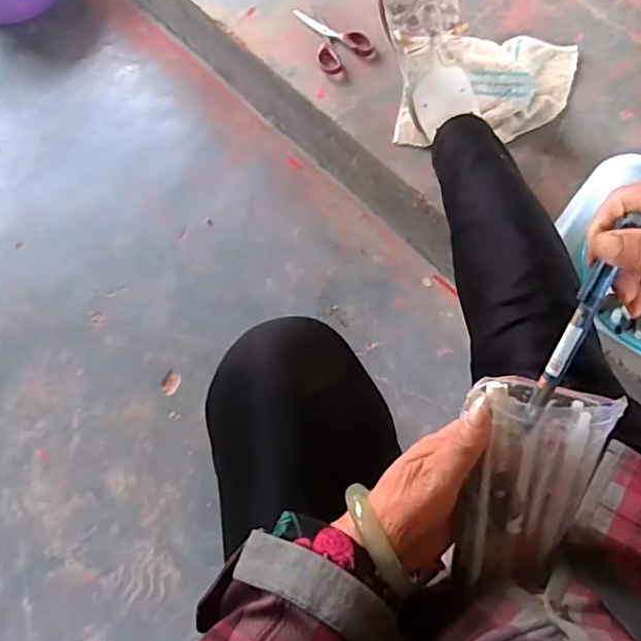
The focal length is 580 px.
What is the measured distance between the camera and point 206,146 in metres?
1.088

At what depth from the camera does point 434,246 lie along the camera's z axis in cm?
86.0

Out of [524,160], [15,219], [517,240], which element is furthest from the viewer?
[15,219]

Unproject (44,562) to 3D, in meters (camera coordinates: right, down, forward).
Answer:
(-0.379, 0.336, 0.848)

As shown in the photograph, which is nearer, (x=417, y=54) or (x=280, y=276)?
(x=417, y=54)

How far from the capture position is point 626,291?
1.034 feet

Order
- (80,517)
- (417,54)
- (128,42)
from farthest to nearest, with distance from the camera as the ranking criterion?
(128,42) → (80,517) → (417,54)

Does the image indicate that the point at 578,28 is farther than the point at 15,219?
No

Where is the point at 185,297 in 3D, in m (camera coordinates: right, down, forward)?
(-0.215, -0.038, 0.973)

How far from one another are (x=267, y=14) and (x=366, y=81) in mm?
208

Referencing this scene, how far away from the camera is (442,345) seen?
0.873 meters

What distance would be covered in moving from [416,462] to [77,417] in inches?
28.18

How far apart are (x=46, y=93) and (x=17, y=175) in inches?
7.62

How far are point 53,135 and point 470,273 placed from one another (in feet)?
2.959

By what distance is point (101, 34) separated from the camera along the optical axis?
1241mm

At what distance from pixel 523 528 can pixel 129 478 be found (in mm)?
657

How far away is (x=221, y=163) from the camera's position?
3.499 feet

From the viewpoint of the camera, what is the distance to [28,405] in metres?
0.937

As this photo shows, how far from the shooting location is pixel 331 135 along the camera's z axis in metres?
0.889

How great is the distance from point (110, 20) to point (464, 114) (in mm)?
904

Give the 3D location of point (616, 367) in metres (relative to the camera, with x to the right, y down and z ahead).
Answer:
(0.347, 0.054, 0.653)

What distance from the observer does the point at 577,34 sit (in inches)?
32.40
